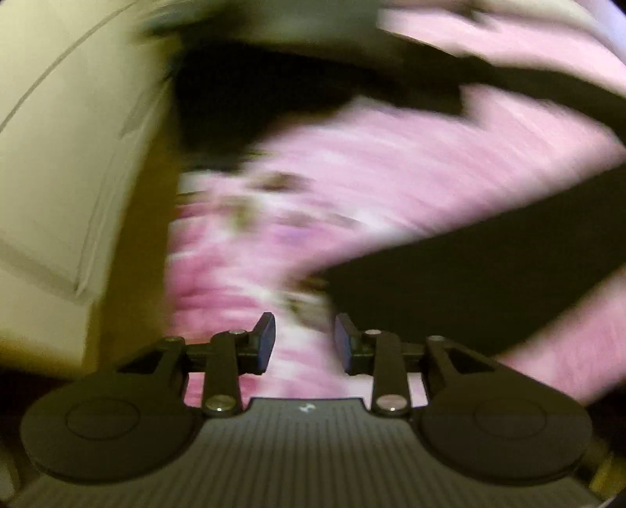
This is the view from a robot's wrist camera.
Where in the image do you see any black trouser fabric, and how far from the camera (in centimeters)?
[488, 281], 27 centimetres
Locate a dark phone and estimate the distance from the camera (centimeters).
No dark phone in view, so I can't say.
